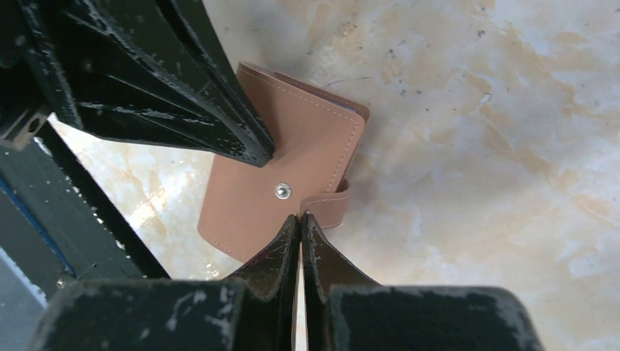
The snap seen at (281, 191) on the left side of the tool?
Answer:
Yes
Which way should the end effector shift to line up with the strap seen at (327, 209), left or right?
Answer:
Confirmed: right.
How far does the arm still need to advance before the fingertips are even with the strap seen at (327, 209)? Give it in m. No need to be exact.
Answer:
0.01 meters along the approach axis.
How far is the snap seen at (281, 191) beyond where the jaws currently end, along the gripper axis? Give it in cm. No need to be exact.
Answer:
Looks like 2 centimeters.
